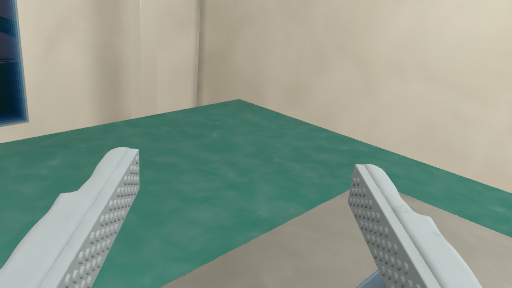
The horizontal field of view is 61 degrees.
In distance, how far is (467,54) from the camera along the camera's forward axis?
53.90 inches

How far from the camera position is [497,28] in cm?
129.8

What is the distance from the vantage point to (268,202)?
58.6 centimetres

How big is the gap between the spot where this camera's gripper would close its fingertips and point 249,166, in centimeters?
52.4

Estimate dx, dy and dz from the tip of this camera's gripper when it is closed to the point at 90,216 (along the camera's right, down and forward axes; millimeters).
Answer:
(-40, 7, -51)

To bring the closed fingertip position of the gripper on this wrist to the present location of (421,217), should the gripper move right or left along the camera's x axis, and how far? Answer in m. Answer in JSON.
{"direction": "right", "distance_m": 0.053}

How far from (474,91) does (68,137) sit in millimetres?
1199

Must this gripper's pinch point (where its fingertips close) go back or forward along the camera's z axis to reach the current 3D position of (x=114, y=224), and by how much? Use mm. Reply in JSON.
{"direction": "back", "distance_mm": 34}

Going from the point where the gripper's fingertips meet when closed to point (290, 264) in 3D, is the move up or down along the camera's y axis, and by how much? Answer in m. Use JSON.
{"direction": "down", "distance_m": 0.111}

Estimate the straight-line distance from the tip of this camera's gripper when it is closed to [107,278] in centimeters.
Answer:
30.8

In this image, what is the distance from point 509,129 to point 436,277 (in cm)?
142.8

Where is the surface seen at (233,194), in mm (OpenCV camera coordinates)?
(-31, 69, 599)

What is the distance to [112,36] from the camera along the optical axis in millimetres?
1880

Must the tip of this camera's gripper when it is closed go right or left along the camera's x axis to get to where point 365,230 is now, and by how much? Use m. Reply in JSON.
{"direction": "right", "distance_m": 0.040}

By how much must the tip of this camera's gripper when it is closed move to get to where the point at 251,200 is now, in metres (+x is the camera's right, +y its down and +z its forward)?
(-0.002, 0.063, 0.419)

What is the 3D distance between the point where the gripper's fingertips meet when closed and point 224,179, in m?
0.475

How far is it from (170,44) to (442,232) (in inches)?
70.81

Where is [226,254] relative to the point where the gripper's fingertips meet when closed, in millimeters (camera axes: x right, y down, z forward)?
(-27, 102, 285)

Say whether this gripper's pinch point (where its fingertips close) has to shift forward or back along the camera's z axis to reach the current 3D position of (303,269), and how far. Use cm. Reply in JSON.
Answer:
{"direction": "forward", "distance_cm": 27.3}

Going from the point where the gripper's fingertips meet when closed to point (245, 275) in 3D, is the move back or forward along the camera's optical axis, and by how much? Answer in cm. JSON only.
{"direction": "forward", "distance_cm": 25.6}
